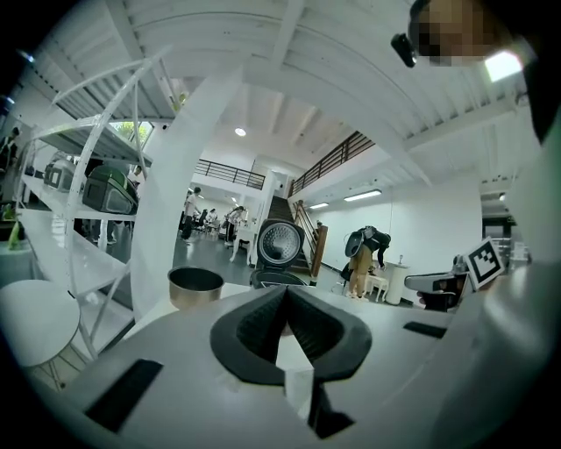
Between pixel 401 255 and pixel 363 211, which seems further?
pixel 363 211

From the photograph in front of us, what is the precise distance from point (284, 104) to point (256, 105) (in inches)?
45.14

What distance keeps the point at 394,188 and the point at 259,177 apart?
217.84 inches

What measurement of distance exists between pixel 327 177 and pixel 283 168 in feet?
11.788

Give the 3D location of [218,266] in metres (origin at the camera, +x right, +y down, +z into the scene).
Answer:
(-1.287, 0.870, 2.391)

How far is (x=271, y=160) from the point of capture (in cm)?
632.9

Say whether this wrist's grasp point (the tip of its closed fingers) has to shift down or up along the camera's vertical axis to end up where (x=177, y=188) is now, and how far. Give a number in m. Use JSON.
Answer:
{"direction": "up", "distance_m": 0.280}

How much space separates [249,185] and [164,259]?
5774 millimetres

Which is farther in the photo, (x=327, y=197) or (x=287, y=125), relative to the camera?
(x=287, y=125)

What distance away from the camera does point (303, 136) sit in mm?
5368

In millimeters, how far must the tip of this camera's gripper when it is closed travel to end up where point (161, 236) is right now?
977

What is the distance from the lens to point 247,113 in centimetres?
459.0

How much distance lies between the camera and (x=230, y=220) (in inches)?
174.25

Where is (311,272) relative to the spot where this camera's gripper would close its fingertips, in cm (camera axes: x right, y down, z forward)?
(67.2, 117.0, 296.4)

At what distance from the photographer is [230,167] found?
5.683 m

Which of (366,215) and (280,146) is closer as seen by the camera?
(366,215)

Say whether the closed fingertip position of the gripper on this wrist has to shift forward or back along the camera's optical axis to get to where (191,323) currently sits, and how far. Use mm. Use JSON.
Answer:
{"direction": "back", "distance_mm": 62}

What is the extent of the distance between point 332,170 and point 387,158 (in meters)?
1.670

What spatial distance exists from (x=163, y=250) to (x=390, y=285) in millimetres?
3271

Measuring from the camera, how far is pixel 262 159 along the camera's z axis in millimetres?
6218

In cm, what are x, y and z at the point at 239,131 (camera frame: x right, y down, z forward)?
(-198.3, -411.7, 510.2)

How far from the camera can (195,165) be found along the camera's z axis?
2.880 feet

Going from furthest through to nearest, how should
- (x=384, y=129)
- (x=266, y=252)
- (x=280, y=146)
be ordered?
(x=280, y=146), (x=384, y=129), (x=266, y=252)

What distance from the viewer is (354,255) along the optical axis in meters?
1.928

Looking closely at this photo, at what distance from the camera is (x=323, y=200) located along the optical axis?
468.4cm

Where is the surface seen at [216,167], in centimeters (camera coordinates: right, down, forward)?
(-311.9, -254.4, 553.4)

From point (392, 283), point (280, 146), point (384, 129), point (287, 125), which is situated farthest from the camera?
point (280, 146)
